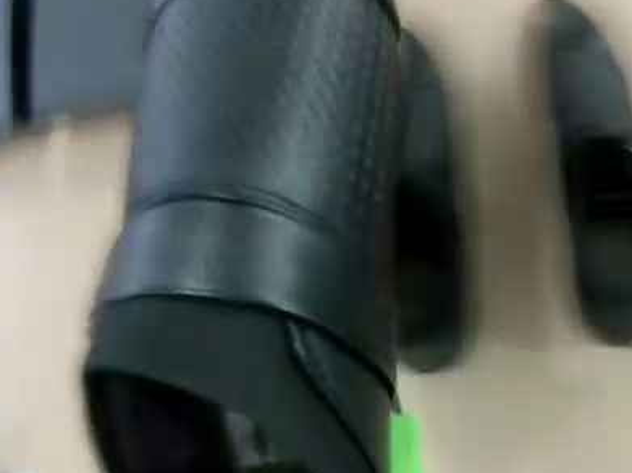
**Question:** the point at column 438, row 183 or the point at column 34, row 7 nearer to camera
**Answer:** the point at column 438, row 183

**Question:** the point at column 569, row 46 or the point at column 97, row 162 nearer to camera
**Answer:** the point at column 569, row 46

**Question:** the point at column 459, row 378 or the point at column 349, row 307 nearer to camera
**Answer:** the point at column 349, row 307

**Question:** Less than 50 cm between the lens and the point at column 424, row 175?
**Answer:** yes

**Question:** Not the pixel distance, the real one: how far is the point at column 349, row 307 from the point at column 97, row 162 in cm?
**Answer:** ~50.8 cm

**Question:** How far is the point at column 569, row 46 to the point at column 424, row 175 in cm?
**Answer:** ~15.3 cm

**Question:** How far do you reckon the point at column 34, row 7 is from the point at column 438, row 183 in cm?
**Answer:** ~43.8 cm

